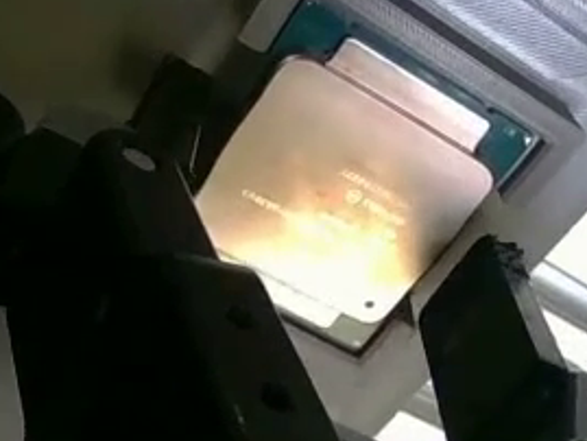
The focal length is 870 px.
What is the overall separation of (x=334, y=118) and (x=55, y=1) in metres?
0.049

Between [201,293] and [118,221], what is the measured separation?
1.9cm

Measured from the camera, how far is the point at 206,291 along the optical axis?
90 mm

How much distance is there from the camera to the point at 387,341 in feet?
0.538

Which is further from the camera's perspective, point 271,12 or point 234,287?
point 271,12

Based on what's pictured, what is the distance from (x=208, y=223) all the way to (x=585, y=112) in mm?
68

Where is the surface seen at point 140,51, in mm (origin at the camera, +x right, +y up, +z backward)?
(-26, 28, -144)

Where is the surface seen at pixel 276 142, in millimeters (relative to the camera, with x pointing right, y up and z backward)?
(-3, 12, -138)

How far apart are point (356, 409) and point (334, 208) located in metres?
0.059

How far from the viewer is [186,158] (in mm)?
141

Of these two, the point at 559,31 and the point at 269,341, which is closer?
the point at 269,341

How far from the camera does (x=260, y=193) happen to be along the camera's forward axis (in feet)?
0.467

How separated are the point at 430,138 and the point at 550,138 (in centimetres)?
2.2

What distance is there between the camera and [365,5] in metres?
0.131

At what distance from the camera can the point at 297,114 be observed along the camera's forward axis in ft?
0.444

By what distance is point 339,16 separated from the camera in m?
0.131

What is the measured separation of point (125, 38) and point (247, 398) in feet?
0.277

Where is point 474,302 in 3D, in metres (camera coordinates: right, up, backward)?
(0.030, -0.014, -0.144)

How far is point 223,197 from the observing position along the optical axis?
5.61 inches

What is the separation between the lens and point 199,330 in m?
0.083

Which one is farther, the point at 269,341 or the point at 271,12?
the point at 271,12
